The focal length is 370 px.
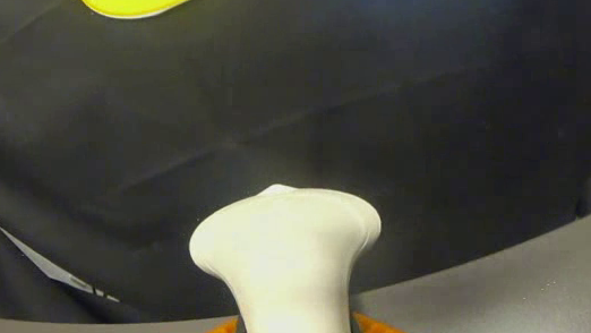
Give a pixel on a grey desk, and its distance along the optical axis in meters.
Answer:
[559,309], 0.130 meters

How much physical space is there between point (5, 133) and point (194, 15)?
1.302 feet

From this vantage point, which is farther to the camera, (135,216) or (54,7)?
(135,216)

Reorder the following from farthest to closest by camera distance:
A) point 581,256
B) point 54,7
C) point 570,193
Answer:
point 570,193 → point 54,7 → point 581,256

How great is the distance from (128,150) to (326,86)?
1.180 feet

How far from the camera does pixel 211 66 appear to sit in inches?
21.74

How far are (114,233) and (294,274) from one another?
0.653 meters

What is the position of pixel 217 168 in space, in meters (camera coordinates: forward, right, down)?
(0.641, -0.136, 0.003)

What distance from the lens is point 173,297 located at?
769 millimetres

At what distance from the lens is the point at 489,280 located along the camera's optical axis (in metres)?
0.156

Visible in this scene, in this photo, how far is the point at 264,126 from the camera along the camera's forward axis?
617mm

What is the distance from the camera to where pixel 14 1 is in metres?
0.389

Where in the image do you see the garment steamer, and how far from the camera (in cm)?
(293, 309), 12.7 cm

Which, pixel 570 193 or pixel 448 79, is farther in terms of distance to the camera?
pixel 570 193

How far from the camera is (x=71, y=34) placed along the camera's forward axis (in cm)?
46.2

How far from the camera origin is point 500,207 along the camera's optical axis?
0.744m

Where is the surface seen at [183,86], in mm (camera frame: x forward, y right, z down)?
(565, -179, -147)

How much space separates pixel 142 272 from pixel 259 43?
579mm

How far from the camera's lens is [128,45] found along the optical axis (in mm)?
505
